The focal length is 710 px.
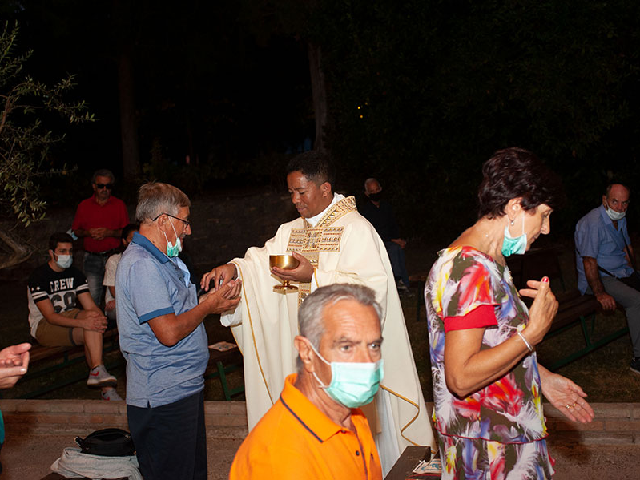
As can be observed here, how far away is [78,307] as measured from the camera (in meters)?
7.28

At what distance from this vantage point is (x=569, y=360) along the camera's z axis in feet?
22.3

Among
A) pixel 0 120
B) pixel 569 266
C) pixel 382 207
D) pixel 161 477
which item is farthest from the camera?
pixel 569 266

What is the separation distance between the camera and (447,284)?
2.68 m

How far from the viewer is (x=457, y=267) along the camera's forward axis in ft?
8.78

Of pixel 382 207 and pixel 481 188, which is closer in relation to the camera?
pixel 481 188

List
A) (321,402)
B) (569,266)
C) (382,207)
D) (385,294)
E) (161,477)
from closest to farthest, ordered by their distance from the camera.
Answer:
(321,402) < (161,477) < (385,294) < (382,207) < (569,266)

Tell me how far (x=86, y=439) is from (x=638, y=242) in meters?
14.1

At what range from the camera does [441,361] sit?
2834 millimetres

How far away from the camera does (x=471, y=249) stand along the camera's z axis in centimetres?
271

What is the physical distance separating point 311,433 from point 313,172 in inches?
94.6

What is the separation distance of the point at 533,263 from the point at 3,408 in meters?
6.64

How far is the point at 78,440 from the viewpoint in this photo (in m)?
4.18

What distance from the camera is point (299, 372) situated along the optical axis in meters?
2.30

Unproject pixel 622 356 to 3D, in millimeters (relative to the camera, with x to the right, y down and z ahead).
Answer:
(3178, 1228, 7572)

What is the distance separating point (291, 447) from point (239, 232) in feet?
50.2

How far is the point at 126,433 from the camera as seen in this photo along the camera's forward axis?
4.42m

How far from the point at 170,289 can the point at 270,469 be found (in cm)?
171

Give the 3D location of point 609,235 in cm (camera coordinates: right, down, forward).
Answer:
(286, -5, 713)

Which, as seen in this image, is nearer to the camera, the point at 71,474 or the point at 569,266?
the point at 71,474

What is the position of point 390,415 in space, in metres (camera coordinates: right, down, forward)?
(0.43, 1.08, 4.41)

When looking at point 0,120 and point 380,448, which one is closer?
point 380,448

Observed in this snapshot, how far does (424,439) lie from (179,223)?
204 cm
